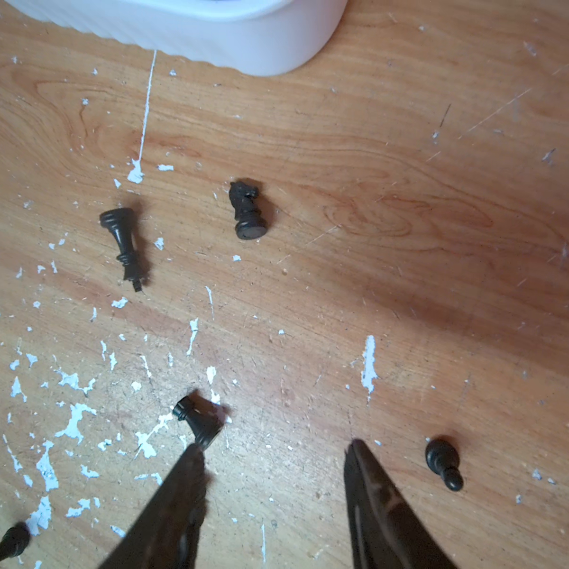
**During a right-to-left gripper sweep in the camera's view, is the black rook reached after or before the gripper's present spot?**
after

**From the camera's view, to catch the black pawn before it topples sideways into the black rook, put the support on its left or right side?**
left

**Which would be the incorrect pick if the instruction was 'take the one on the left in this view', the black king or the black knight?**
the black knight

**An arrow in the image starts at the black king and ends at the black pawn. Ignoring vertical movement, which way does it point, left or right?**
right

